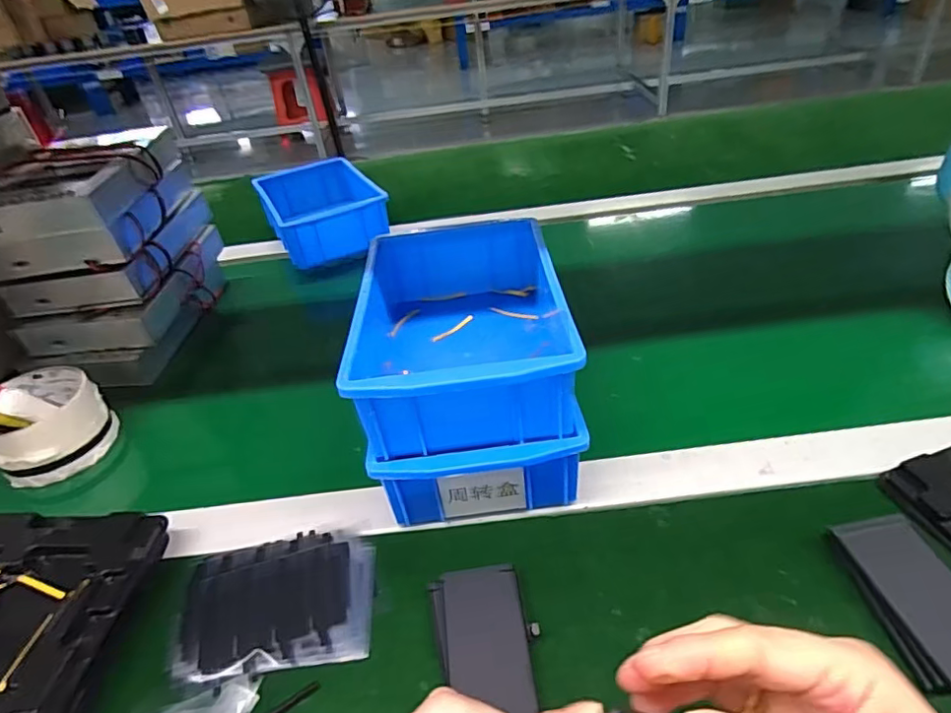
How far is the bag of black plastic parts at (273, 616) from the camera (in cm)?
33.3
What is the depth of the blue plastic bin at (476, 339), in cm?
39.3
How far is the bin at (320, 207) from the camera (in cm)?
73.8
